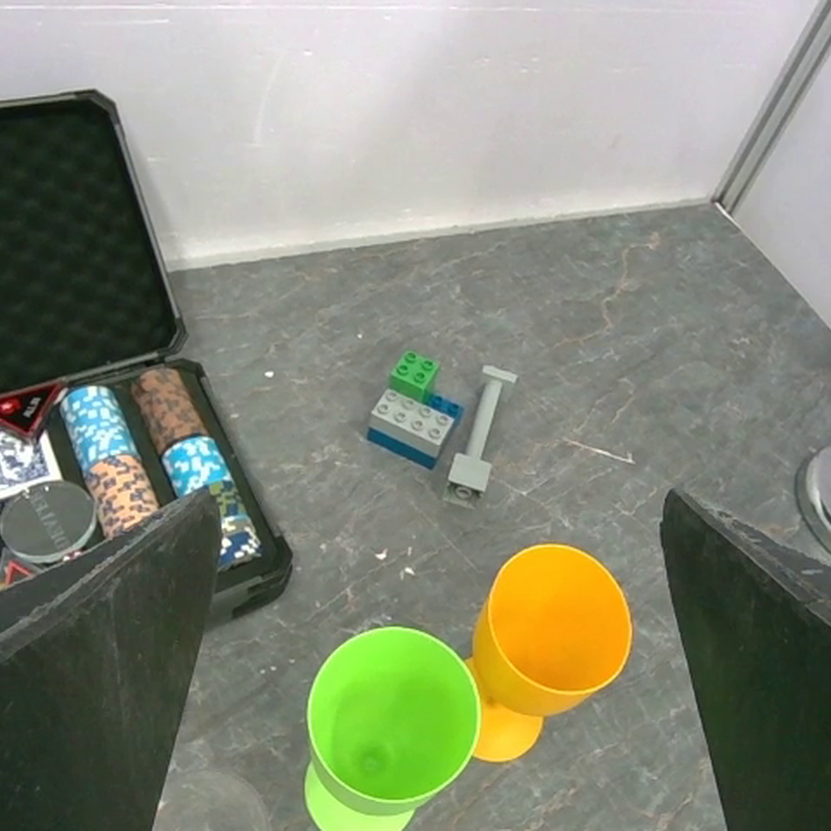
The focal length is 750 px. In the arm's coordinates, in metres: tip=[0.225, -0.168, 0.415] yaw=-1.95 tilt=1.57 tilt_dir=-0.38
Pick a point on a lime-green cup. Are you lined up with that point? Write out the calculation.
Lime-green cup: at (395, 693)
Where the gripper would land if it went straight down: (349, 796)
Gap right in the picture ≈ 0.025 m
Gap up in the picture ≈ 0.067 m
Picture right, in the arm's axes = (cos(yaw), sin(yaw)) = (cos(-1.95), sin(-1.95)) = (-0.370, -0.929)
Picture up, in the arm's axes = (-sin(yaw), cos(yaw)) = (0.929, -0.370)
Move = gap right × picture right + gap up × picture up = 0.025 × (-0.370, -0.929) + 0.067 × (0.929, -0.370) = (0.053, -0.048) m
New position = tip + move = (0.225, -0.168) + (0.053, -0.048) = (0.278, -0.216) m
Length of the move = √(0.053² + (-0.048)²) = 0.072 m
Lined up (within 0.02 m)? 0.072 ≥ 0.02, so no
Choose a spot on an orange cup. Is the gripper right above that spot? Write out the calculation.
Orange cup: at (553, 632)
Where the gripper would land if it went straight down: (349, 796)
Gap right in the picture ≈ 0.123 m
Gap up in the picture ≈ 0.110 m
Picture right, in the arm's axes = (cos(yaw), sin(yaw)) = (cos(-1.95), sin(-1.95)) = (-0.370, -0.929)
Picture up, in the arm's axes = (-sin(yaw), cos(yaw)) = (0.929, -0.370)
Move = gap right × picture right + gap up × picture up = 0.123 × (-0.370, -0.929) + 0.110 × (0.929, -0.370) = (0.057, -0.155) m
New position = tip + move = (0.225, -0.168) + (0.057, -0.155) = (0.282, -0.323) m
Length of the move = √(0.057² + (-0.155)²) = 0.165 m
Lined up (within 0.02 m)? 0.165 ≥ 0.02, so no
